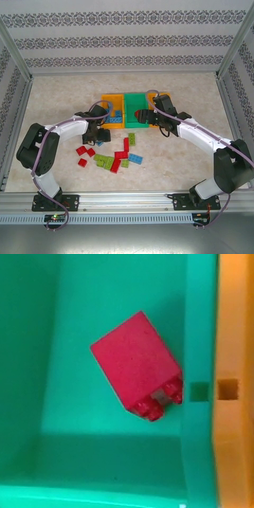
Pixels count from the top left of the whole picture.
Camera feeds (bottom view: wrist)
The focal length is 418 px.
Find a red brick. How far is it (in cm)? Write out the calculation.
Location: (139, 366)
Edge pixels: (113, 329), (165, 406)
Span in the image = √((165 − 113)² + (406 − 329)²) = 93 px
Actual span ≈ 4.7 cm
Depth = focal length × actual span / span in the image = 418 × 4.7 / 93 = 21.1 cm
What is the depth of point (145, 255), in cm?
24.4
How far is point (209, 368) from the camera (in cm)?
13.8
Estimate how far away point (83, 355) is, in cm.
24.3
